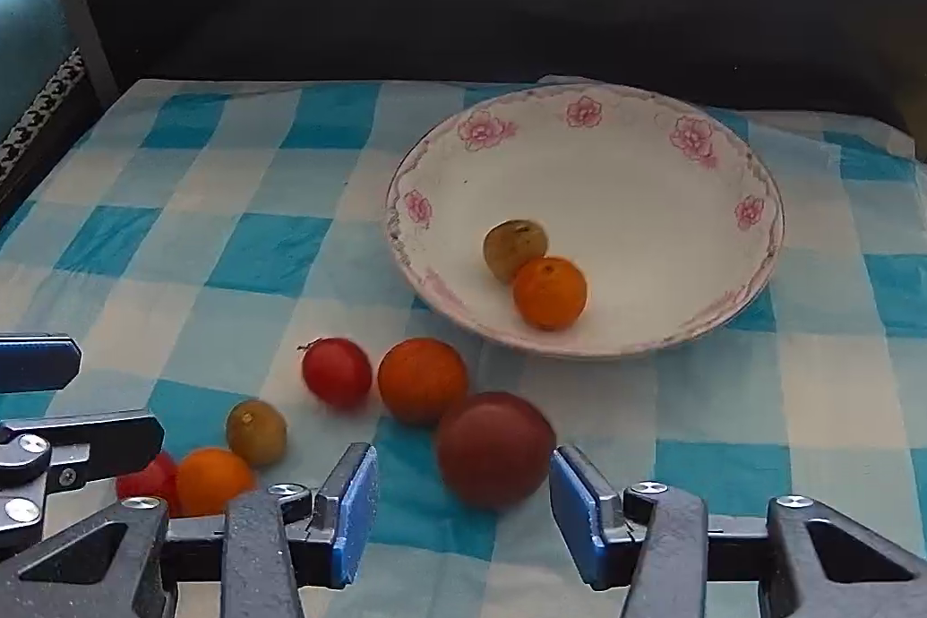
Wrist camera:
If the image is given a quarter turn clockwise, would the dull olive-brown fruit seen at (510, 244) end up above or below the glossy red fruit seen at (336, 364)?
=> Below.
Within the frame, could more equal-width items be lined up side by side to the left of the white bowl seen at (639, 187) than to its right?
=> Yes.
If image x increased to the left instead, would the x of the dull olive-brown fruit seen at (510, 244) minus the x of the glossy red fruit seen at (336, 364) be negative or positive?
=> Negative.
